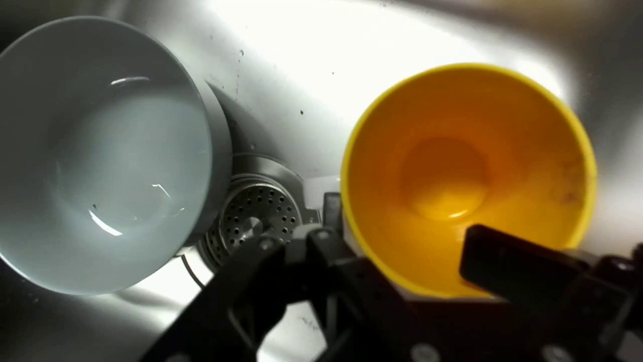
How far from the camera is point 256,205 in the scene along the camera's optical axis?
287 millimetres

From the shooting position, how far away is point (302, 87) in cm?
27.6

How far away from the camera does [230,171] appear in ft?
0.866

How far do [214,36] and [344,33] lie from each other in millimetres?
103

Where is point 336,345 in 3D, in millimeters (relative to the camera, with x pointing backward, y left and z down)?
(-82, -3, 36)

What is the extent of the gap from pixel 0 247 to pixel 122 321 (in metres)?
0.106

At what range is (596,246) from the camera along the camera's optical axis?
236 millimetres

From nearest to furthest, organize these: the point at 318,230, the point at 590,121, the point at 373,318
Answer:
the point at 373,318, the point at 318,230, the point at 590,121

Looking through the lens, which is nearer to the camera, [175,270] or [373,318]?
[373,318]

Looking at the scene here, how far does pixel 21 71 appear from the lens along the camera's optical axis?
0.843ft

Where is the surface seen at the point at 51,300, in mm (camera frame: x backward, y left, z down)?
(-300, 221, 97)

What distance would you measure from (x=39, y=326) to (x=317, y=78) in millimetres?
300

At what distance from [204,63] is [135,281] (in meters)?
0.169

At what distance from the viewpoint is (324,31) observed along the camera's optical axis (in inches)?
10.66

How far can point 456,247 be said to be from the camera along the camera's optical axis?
0.693 ft

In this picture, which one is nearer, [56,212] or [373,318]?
[373,318]

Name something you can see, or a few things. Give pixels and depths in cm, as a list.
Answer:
- pale grey bowl [108, 155]: 30.6 cm
- yellow-lined cup [452, 170]: 23.6 cm

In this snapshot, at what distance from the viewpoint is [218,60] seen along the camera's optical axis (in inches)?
11.39
